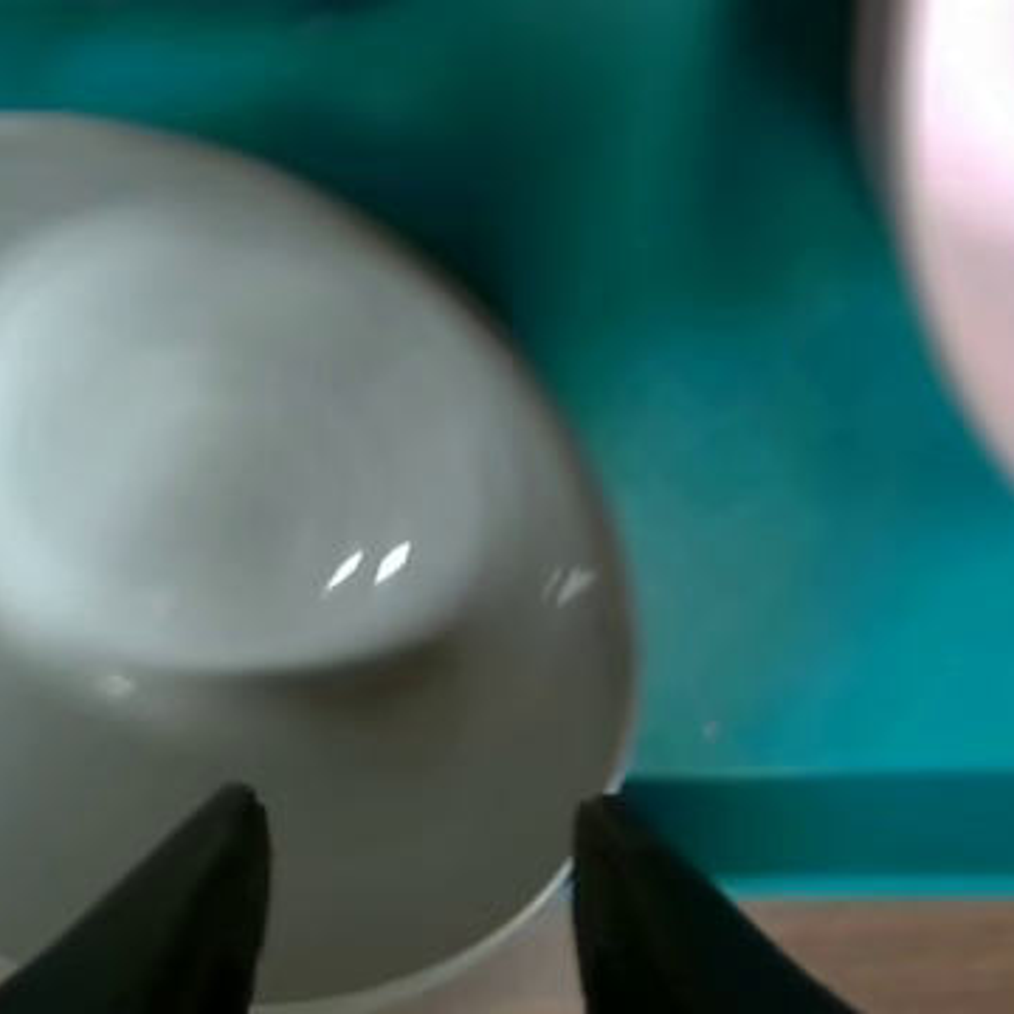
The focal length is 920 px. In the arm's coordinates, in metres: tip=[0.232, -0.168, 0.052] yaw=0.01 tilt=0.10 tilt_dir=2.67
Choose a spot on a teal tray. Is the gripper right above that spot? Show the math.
Teal tray: at (950, 719)
Where the gripper would land: (449, 587)
Gap right in the picture ≈ 0.085 m
Gap up in the picture ≈ -0.025 m
Picture right, in the arm's axes = (cos(yaw), sin(yaw)) = (cos(0.01), sin(0.01)) = (1.000, 0.010)
Picture up, in the arm's axes = (-sin(yaw), cos(yaw)) = (-0.010, 1.000)
Move = gap right × picture right + gap up × picture up = 0.085 × (1.000, 0.010) + (-0.025) × (-0.010, 1.000) = (0.085, -0.024) m
Goal = tip + move = (0.232, -0.168) + (0.085, -0.024) = (0.317, -0.192) m
Length of the move = √(0.085² + (-0.024)²) = 0.088 m
Lined up (within 0.02 m)? 0.088 ≥ 0.02, so no
